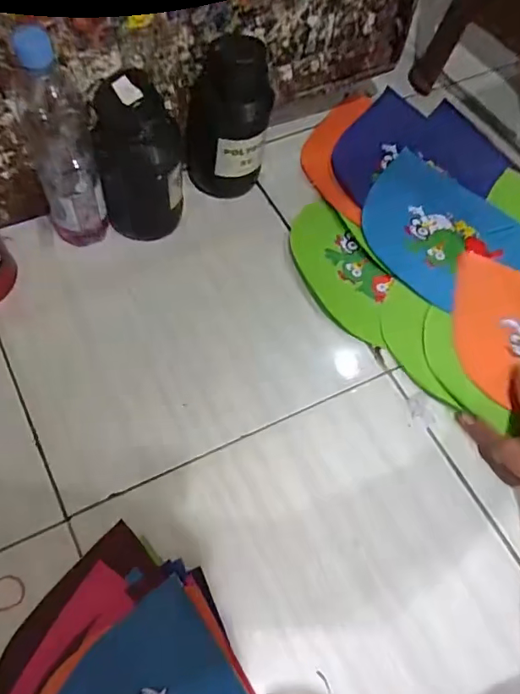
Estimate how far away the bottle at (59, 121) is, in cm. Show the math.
Edge pixels: (29, 24), (84, 246)
Actual size ~ 25.1 cm
Size in pixels = sqrt((84 - 29)**2 + (246 - 24)**2) = 229 px
Focal length ~ 500 px
Depth = focal length * actual size / size in pixels = 500 * 25.1 / 229 = 54.8 cm
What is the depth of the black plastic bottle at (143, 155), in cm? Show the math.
Edge pixels: (124, 70), (155, 241)
Actual size ~ 20.7 cm
Size in pixels = sqrt((155 - 124)**2 + (241 - 70)**2) = 174 px
Depth = focal length * actual size / size in pixels = 500 * 20.7 / 174 = 59.5 cm
